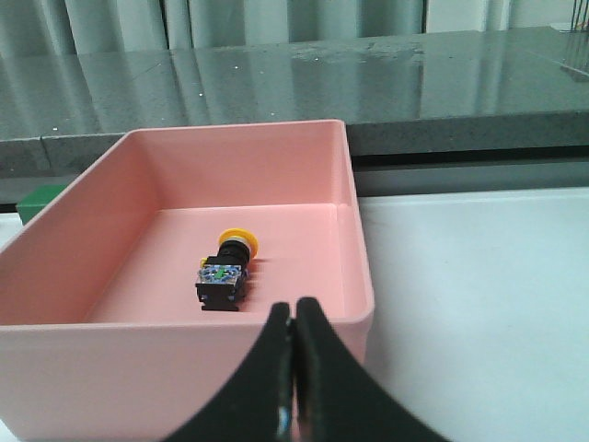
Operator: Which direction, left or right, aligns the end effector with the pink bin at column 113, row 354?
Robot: left
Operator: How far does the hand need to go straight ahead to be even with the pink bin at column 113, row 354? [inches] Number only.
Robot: 4
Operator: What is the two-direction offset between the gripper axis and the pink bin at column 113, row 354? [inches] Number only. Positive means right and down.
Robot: (-4, 3)
